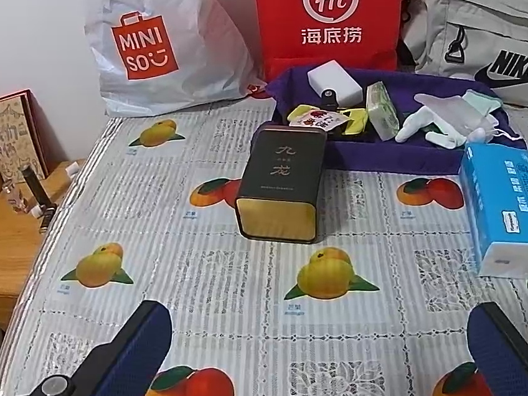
Check whether the dark tea tin measures more than 50 millimetres from side to side. Answer yes or no.
Answer:
Yes.
If you stretched a string from the purple cloth bag at pixel (388, 156) straight to the white box at pixel (335, 81), how long would it be?
Answer:
Roughly 160 millimetres.
Q: distance between the white Miniso bag at pixel (152, 16) and the grey Nike pouch at pixel (500, 47)?
Answer:
Roughly 536 millimetres.
What's the distance from my viewpoint to the green tissue packet?
Answer:
Roughly 485 millimetres.
How far into the scene is the grey Nike pouch, counting from the camera?
Answer:
Roughly 547 millimetres.
How long is it, the dark tea tin?
Answer:
Roughly 132 millimetres.
